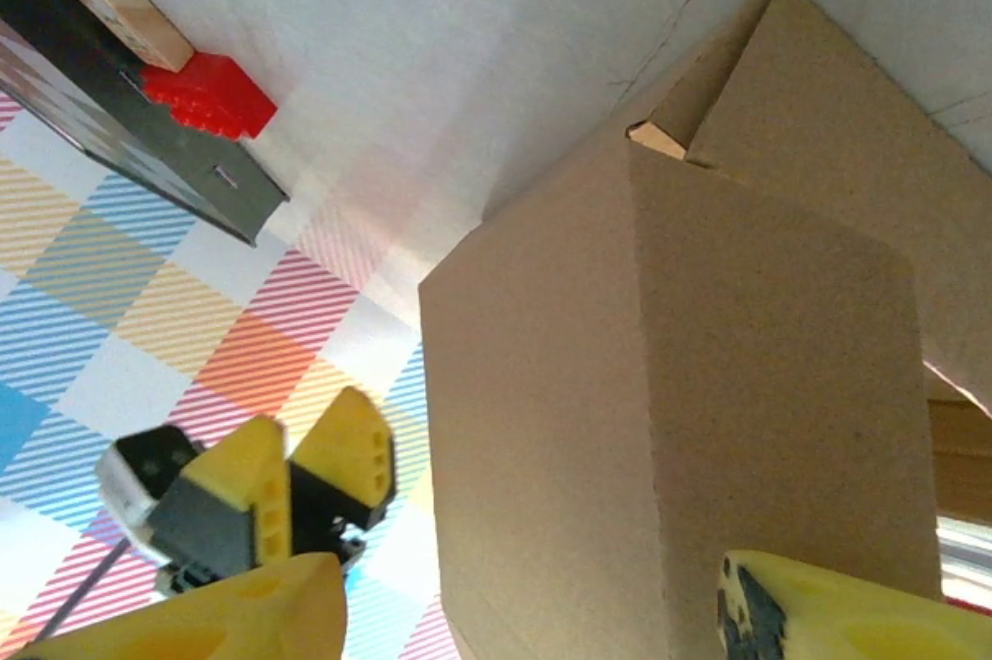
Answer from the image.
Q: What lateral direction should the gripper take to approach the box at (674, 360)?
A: right
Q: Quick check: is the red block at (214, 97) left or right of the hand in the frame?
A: left
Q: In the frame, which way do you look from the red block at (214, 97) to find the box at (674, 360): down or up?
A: down
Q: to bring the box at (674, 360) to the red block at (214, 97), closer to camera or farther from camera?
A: farther
